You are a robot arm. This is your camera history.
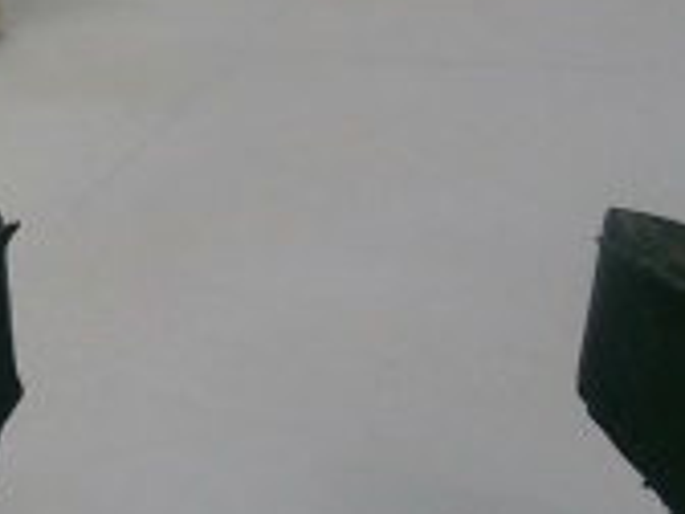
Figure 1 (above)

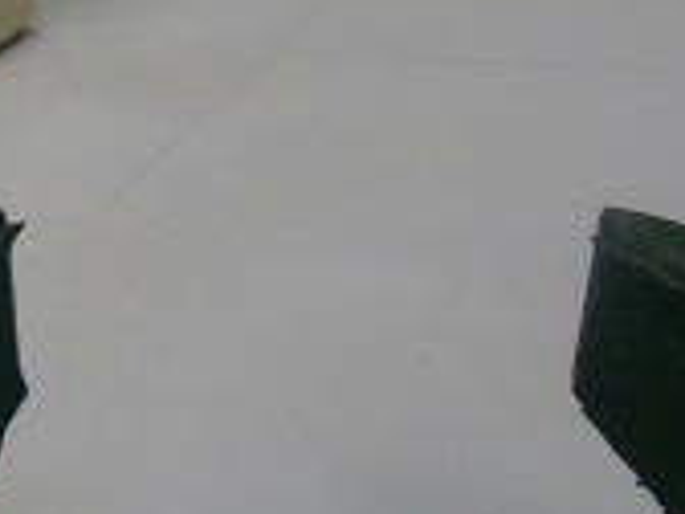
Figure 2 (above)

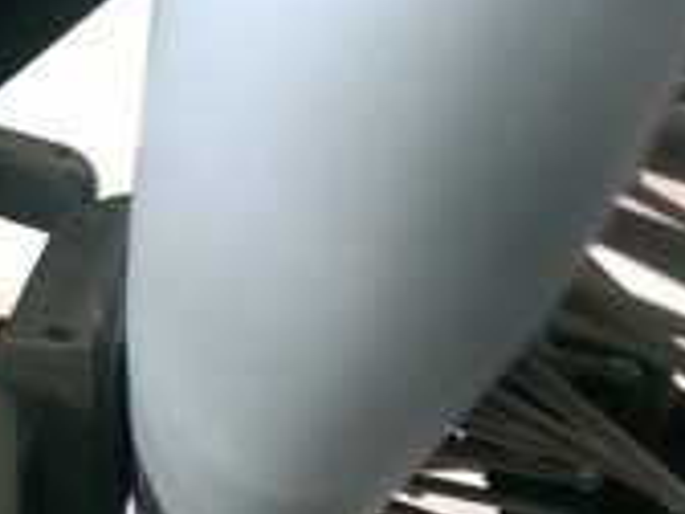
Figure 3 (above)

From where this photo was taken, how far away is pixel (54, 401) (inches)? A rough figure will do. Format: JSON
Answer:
{"estimate_in": 3}
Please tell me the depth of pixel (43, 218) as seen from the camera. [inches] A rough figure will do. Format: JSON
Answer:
{"estimate_in": 8}
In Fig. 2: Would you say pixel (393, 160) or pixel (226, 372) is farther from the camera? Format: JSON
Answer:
{"estimate": "pixel (393, 160)"}
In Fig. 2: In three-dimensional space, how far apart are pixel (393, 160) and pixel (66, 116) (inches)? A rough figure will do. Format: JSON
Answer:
{"estimate_in": 5}
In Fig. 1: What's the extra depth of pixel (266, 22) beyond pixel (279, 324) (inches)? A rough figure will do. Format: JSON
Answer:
{"estimate_in": 7}
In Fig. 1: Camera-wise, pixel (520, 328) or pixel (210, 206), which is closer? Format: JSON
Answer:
{"estimate": "pixel (520, 328)"}
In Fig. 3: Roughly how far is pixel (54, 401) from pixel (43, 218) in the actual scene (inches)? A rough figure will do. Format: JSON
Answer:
{"estimate_in": 6}
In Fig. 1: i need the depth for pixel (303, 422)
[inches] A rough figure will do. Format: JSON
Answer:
{"estimate_in": 8}
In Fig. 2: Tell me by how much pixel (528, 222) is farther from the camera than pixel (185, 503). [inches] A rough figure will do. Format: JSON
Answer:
{"estimate_in": 3}
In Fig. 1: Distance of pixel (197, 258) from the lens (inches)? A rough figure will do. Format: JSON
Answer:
{"estimate_in": 10}
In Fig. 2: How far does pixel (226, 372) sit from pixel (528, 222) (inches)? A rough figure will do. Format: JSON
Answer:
{"estimate_in": 4}
